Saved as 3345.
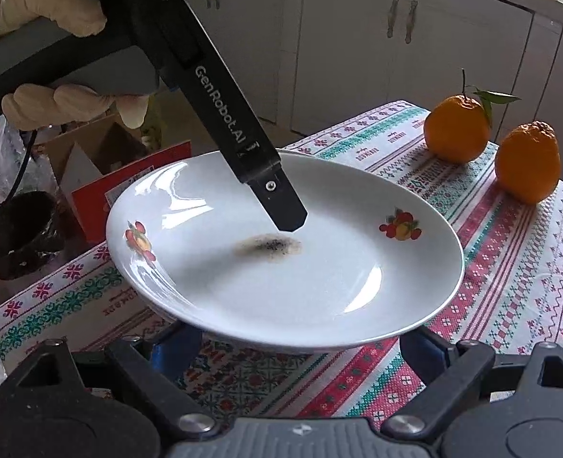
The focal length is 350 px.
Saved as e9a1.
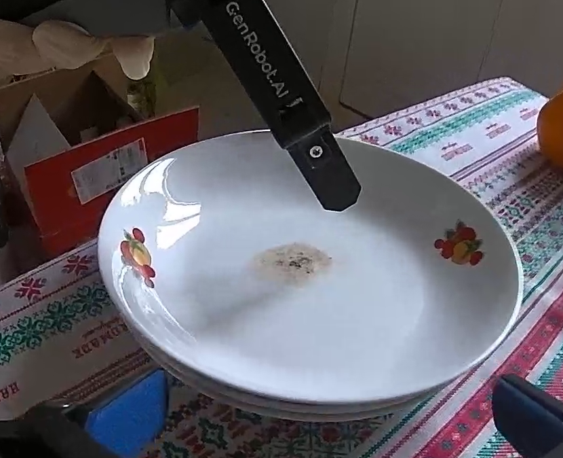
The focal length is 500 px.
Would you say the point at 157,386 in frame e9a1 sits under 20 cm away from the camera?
yes
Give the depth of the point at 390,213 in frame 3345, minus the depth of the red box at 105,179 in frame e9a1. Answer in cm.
-57.5 cm
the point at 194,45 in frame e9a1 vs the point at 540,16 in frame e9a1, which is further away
the point at 194,45 in frame e9a1
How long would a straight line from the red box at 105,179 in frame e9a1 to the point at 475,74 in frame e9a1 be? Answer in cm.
about 81.7 cm
